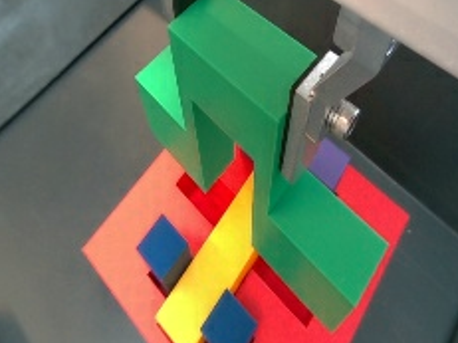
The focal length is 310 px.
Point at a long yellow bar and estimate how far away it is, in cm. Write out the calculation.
Pixel: (227, 254)
Edge pixels: (198, 254), (240, 280)
Size in pixels = √((240 - 198)² + (280 - 254)²) = 49 px
Physical size ≈ 4.0 cm
Distance from the camera = focal length × physical size / size in pixels = 310 × 4.0 / 49 = 25.3 cm
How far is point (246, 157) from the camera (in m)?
0.333
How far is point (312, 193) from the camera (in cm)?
16.2
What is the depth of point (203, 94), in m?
0.144
